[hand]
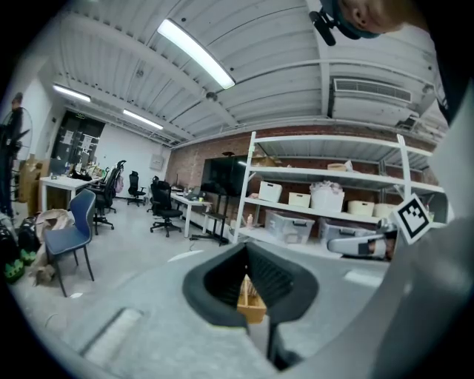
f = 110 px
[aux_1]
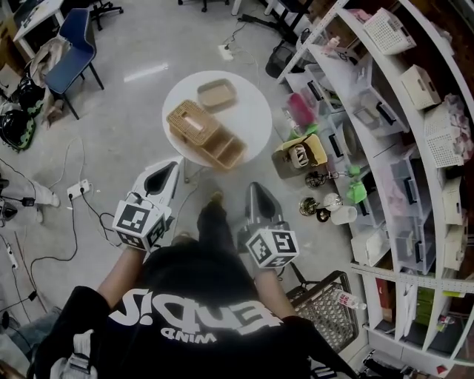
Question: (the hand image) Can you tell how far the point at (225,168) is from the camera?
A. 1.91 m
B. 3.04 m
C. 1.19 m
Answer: A. 1.91 m

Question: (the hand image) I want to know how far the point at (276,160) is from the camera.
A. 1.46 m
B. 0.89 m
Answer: A. 1.46 m

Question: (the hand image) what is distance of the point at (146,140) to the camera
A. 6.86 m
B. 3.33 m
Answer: B. 3.33 m

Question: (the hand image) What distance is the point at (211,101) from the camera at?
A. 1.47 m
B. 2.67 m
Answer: A. 1.47 m

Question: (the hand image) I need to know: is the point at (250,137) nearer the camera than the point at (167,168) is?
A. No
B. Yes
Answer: B. Yes

